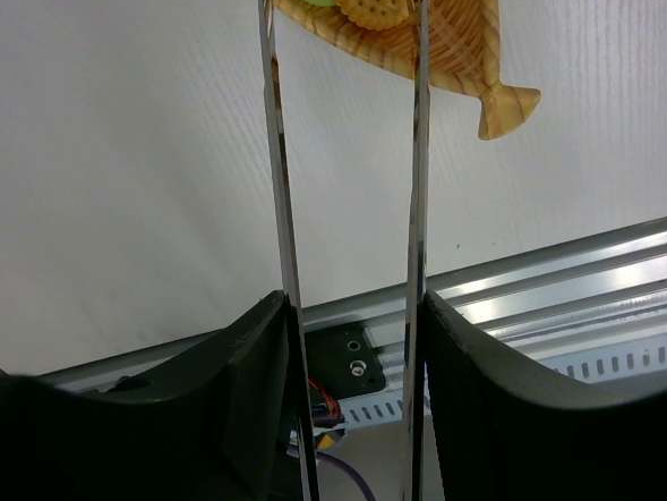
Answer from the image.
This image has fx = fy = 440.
From this vantage point, how far off is the spot at pixel x=590, y=266 (inches)?
around 11.6 inches
Distance of the spot at pixel x=553, y=339 relative to the spot at pixel x=590, y=266 (inches)?
around 2.7 inches
What is the depth value of the spot at pixel x=93, y=71 (inches)?
around 10.4 inches
The spot at pixel x=553, y=339 is how far from the camera (inches)?
around 13.1 inches
Of the spot at pixel x=510, y=367 and the spot at pixel x=615, y=212, which sits deeper in the scene?
the spot at pixel x=615, y=212
Give the 3D distance separating the spot at pixel x=566, y=391 and the spot at pixel x=615, y=212. Answer in inches.
around 10.2 inches
